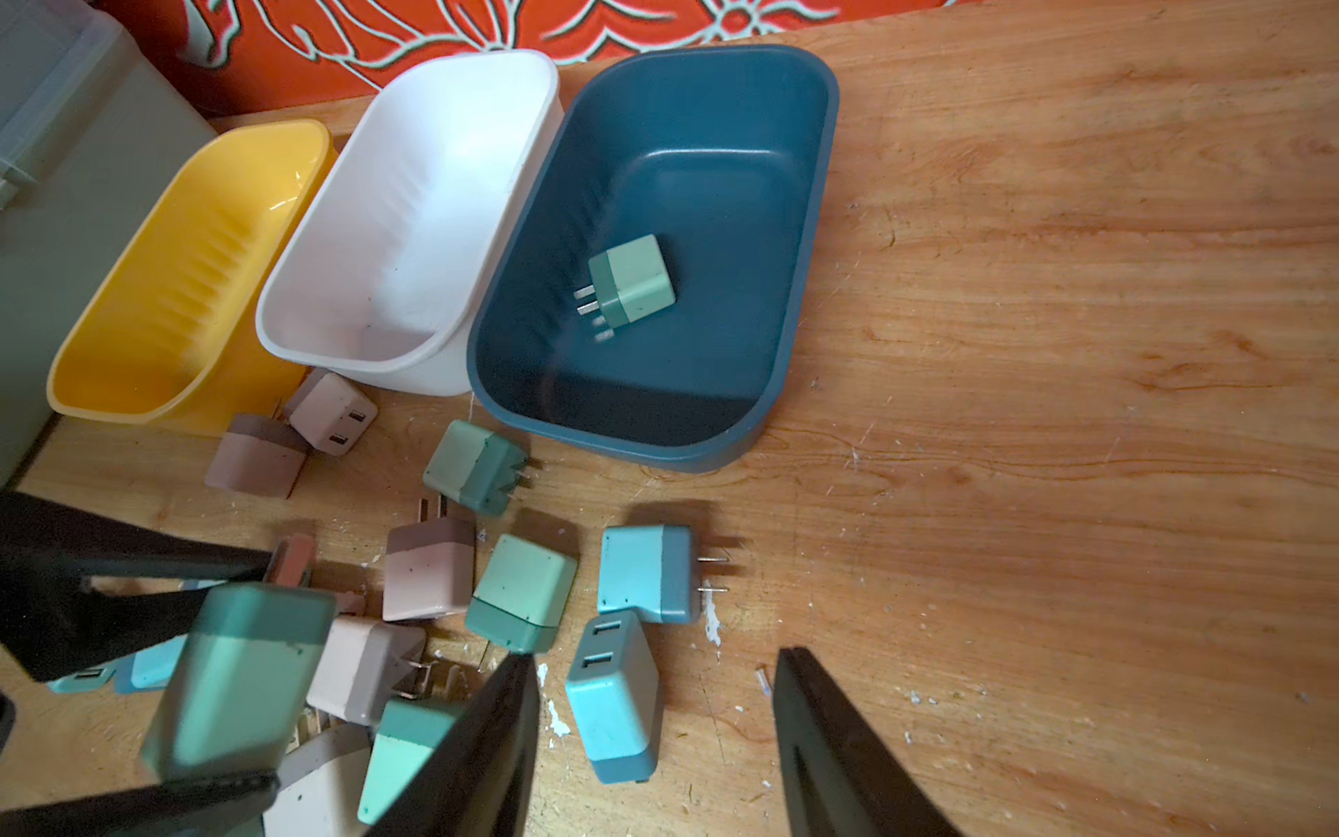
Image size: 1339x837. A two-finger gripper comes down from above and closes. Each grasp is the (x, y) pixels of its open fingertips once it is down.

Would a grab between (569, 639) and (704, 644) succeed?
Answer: Yes

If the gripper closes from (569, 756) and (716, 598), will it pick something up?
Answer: Yes

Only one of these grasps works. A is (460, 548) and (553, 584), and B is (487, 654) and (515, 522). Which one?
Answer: B

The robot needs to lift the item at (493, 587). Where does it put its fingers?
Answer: [[514, 530], [550, 656]]

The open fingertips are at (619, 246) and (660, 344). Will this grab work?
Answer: Yes

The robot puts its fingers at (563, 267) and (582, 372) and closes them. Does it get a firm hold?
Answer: No

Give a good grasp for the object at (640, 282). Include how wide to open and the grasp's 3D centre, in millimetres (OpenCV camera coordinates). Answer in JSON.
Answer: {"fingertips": [[593, 324], [676, 260]], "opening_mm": 67, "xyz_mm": [-13, -71, 309]}

